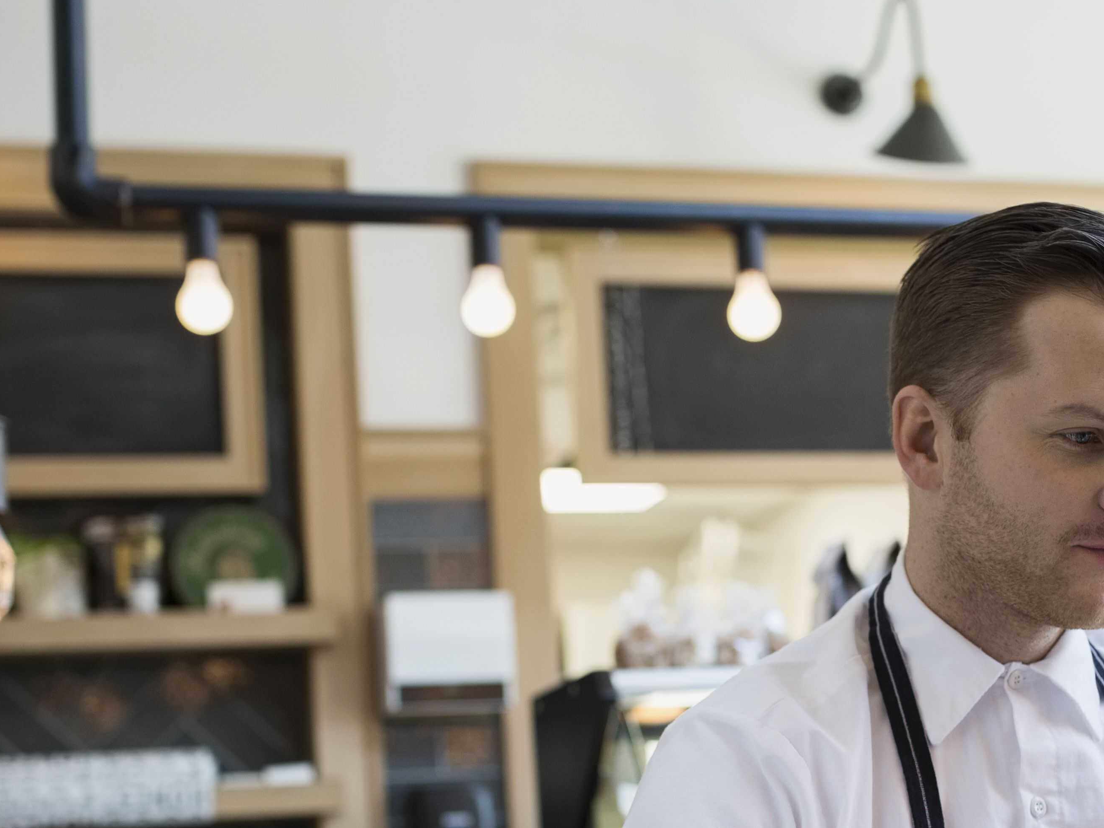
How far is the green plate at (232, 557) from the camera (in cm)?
512.9
